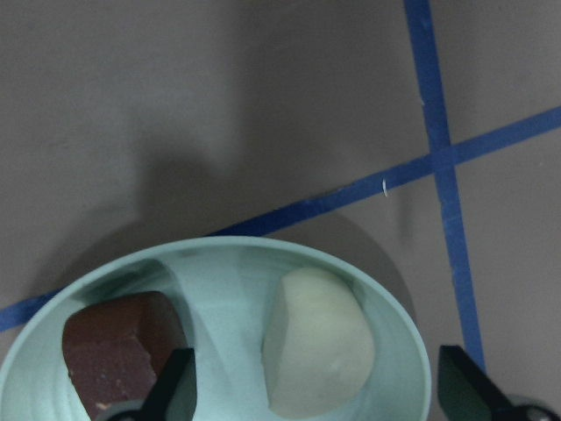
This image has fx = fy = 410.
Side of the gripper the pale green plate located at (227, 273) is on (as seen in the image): left
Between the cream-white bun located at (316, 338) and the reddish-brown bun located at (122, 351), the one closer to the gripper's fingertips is the cream-white bun.
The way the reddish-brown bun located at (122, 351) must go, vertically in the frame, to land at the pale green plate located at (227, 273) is up.
